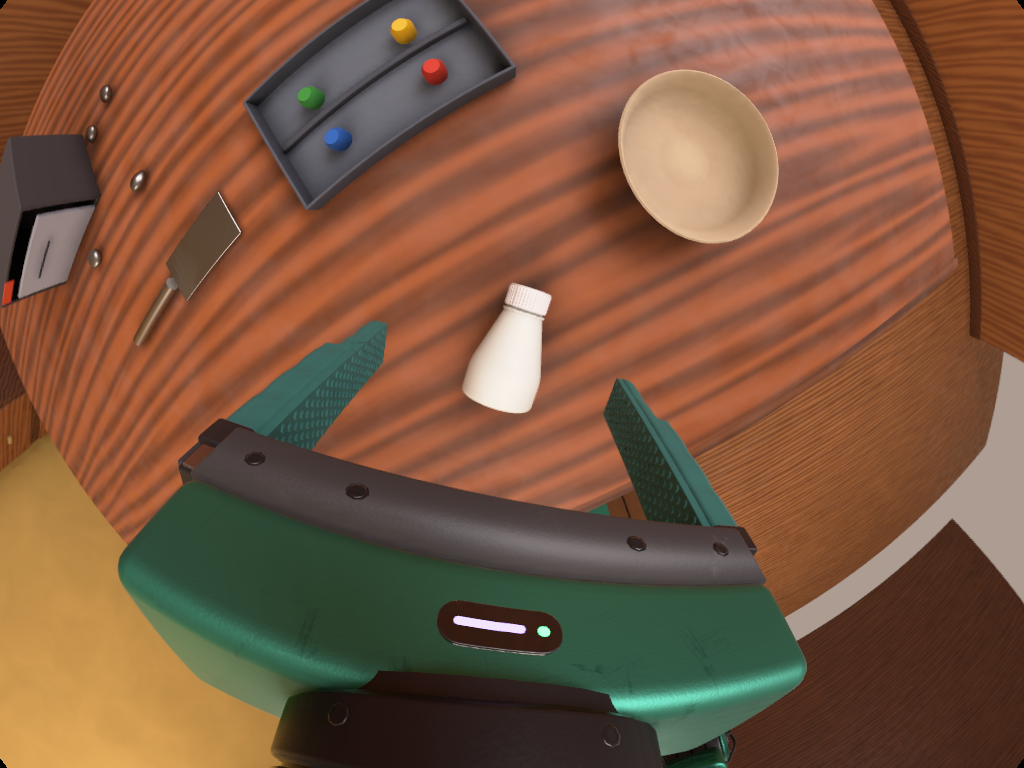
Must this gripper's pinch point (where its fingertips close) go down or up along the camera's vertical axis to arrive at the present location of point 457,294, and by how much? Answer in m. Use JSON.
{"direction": "up", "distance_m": 0.063}

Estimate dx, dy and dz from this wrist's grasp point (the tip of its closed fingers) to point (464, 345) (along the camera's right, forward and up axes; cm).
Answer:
(-3.2, 10.5, 2.4)

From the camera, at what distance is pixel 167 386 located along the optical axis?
13.06 inches

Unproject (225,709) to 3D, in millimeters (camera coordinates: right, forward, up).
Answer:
(-1733, 1224, -1969)

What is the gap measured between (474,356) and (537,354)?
4.6cm

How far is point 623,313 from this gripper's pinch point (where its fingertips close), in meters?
0.14

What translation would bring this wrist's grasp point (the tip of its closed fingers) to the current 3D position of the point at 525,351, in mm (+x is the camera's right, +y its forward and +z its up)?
(16, 60, 15)

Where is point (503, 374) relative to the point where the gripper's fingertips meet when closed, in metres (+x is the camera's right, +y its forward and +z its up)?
(0.001, 0.057, -0.001)

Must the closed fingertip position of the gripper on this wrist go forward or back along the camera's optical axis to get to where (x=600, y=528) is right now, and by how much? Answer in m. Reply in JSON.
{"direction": "back", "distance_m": 0.132}

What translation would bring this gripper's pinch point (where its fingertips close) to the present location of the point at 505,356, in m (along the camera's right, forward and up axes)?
(0.002, 0.058, 0.011)

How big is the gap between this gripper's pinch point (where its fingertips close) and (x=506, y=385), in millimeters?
59

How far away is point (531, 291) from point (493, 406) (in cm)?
8.5

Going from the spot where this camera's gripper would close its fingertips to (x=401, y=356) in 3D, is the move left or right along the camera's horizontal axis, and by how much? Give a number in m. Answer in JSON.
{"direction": "left", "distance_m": 0.087}

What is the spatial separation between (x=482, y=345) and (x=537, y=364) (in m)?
0.04

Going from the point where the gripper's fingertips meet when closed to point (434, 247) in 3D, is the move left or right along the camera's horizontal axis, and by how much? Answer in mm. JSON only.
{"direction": "left", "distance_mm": 53}

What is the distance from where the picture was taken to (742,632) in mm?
53

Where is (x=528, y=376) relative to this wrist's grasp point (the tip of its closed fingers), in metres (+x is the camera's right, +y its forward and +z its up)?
(0.019, 0.063, -0.002)

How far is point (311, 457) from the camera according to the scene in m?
0.07

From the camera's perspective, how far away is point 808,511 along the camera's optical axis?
1448 millimetres

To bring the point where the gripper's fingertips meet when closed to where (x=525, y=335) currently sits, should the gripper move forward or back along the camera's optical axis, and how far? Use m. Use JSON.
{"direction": "forward", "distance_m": 0.060}
